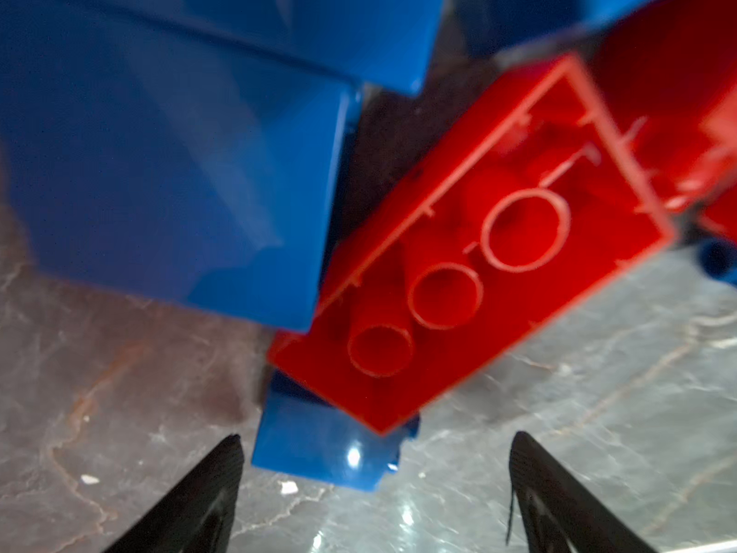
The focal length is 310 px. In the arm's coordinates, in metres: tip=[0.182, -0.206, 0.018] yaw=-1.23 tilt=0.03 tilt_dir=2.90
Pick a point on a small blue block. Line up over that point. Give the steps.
Small blue block: at (319, 449)
Spot straight below the gripper: (376, 448)
Offset right in the picture ~ -0.016 m
Offset up in the picture ~ 0.009 m
Picture right, in the arm's axes = (cos(yaw), sin(yaw)) = (cos(-1.23), sin(-1.23)) = (0.334, -0.942)
Picture up, in the arm's axes = (-sin(yaw), cos(yaw)) = (0.942, 0.334)
Move = offset right * picture right + offset up * picture up = -0.016 * (0.334, -0.942) + 0.009 * (0.942, 0.334) = (0.003, 0.018) m
New position = tip + move = (0.182, -0.206) + (0.003, 0.018) = (0.185, -0.188) m
Length of the move = sqrt(0.003**2 + 0.018**2) = 0.018 m
Lined up before the move (within 0.02 m)? 0.018 < 0.02, so yes
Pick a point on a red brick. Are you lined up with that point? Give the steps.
Red brick: at (487, 249)
Spot straight below the gripper: (376, 448)
Offset right in the picture ~ 0.018 m
Offset up in the picture ~ 0.069 m
Picture right, in the arm's axes = (cos(yaw), sin(yaw)) = (cos(-1.23), sin(-1.23)) = (0.334, -0.942)
Picture up, in the arm's axes = (-sin(yaw), cos(yaw)) = (0.942, 0.334)
Move = offset right * picture right + offset up * picture up = 0.018 * (0.334, -0.942) + 0.069 * (0.942, 0.334) = (0.071, 0.006) m
New position = tip + move = (0.182, -0.206) + (0.071, 0.006) = (0.253, -0.200) m
Length of the move = sqrt(0.071**2 + 0.006**2) = 0.071 m
Lined up (within 0.02 m)? 0.071 >= 0.02, so no
